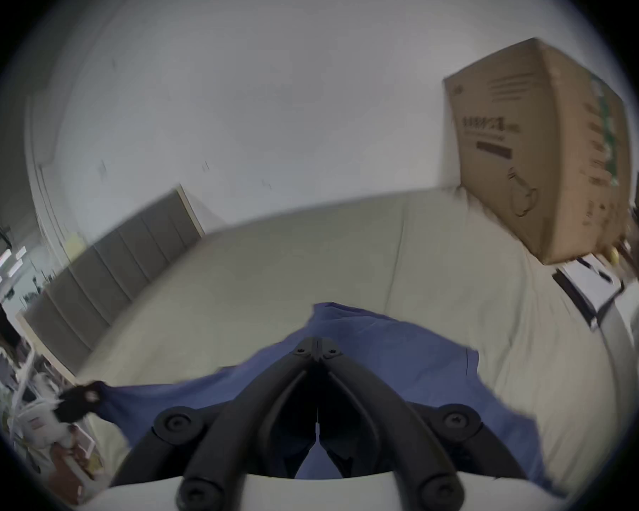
Hey, which is nearer the camera, pixel <331, 249> or pixel <285, 216>?
pixel <331, 249>
Of pixel <211, 183> and pixel <320, 243>, which one is farther from the camera?
pixel <211, 183>
Going by depth from the camera, is pixel <234, 329> the nearer one relative to pixel <285, 214>?
yes
Depth of pixel <147, 165> from the viewer?
97.1 cm
